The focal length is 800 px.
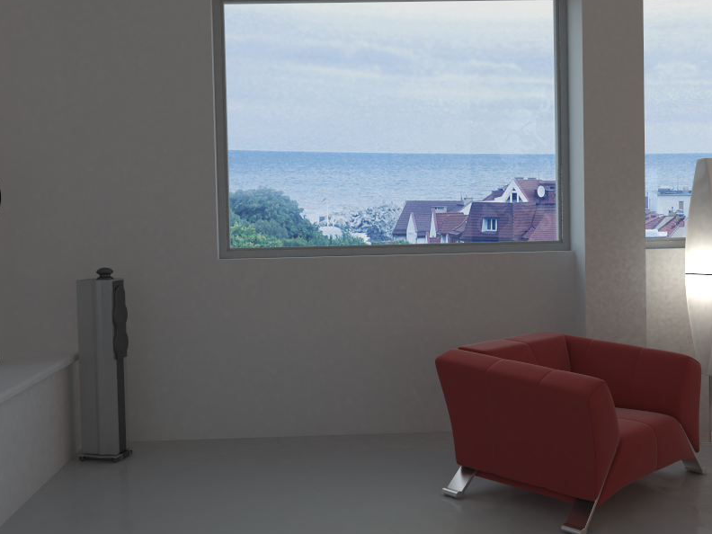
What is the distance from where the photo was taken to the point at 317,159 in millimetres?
5410

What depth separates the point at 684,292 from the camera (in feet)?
17.9

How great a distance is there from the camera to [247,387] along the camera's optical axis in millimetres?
5341

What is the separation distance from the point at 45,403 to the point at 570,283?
340 centimetres

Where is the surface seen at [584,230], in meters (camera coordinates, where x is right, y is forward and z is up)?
(1.49, 5.20, 0.24)

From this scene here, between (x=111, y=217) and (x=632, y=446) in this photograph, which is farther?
(x=111, y=217)

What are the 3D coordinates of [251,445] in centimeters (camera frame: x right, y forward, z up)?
(-68, 517, -115)

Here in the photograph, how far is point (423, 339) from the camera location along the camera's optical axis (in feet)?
17.7

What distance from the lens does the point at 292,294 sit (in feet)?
17.5

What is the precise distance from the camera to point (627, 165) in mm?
5192

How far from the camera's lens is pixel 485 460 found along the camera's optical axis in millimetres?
4094

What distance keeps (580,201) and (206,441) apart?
9.62 ft

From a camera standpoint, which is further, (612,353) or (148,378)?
(148,378)

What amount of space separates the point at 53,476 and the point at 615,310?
3.62m

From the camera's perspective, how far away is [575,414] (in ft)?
12.0

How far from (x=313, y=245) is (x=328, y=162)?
1.90ft

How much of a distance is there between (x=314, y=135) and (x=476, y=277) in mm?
1457

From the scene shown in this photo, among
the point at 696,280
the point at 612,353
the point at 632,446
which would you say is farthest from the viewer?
the point at 696,280

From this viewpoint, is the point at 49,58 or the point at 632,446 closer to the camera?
the point at 632,446

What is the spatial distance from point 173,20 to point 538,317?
3.13m

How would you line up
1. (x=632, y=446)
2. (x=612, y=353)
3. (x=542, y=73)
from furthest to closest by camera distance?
(x=542, y=73) > (x=612, y=353) > (x=632, y=446)

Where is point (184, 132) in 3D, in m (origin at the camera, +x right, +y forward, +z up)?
(-1.13, 5.23, 0.89)

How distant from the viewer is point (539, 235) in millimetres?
5520
